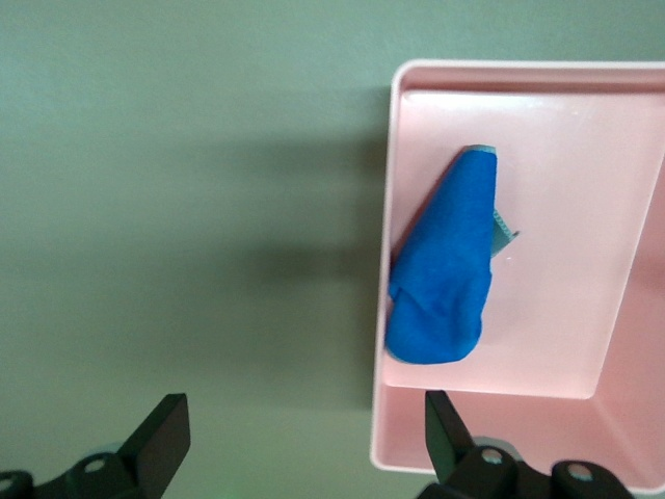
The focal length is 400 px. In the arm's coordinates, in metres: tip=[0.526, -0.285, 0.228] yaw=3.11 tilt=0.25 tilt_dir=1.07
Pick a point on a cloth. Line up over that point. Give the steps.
Cloth: at (447, 281)
Spot straight below the gripper: (348, 233)
Error right in the image ≈ 0.089 m
Error up in the image ≈ -0.030 m
Image right, in the arm's axes = (cos(yaw), sin(yaw)) = (cos(3.11), sin(3.11)) = (-1.000, 0.032)
Image up, in the arm's axes = (-sin(yaw), cos(yaw)) = (-0.032, -1.000)
Move = error right × image right + error up × image up = 0.089 × (-1.000, 0.032) + (-0.030) × (-0.032, -1.000) = (-0.088, 0.033) m
New position = tip + move = (0.526, -0.285) + (-0.088, 0.033) = (0.438, -0.252) m
Length of the move = √((-0.088)² + 0.033²) = 0.094 m
Lined up already (within 0.02 m)? 0.094 ≥ 0.02, so no
